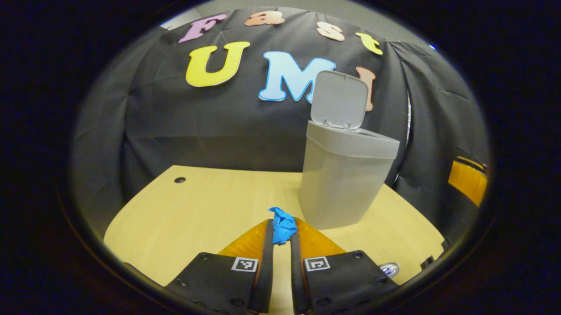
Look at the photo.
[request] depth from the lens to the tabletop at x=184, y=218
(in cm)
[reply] 32.5 cm
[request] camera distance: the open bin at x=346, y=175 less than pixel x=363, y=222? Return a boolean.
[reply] true
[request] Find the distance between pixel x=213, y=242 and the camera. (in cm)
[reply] 27.1 cm
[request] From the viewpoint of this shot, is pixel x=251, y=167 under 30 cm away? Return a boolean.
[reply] false
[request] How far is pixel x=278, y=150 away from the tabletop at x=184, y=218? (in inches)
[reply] 21.4 in
